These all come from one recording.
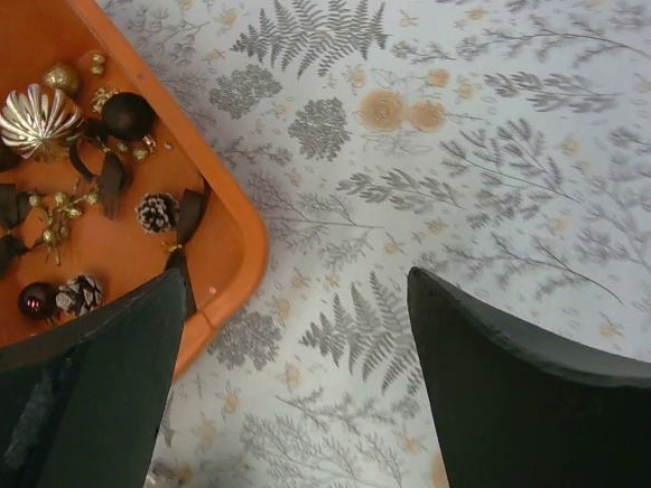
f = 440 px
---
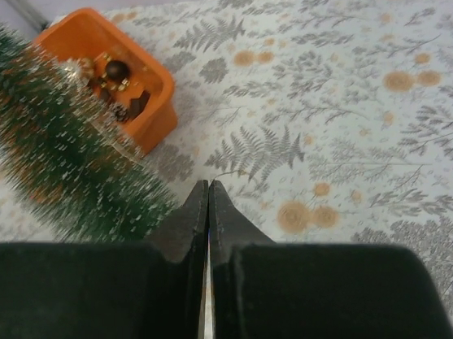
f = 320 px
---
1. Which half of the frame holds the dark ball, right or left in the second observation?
left
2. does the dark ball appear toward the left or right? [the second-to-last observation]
left
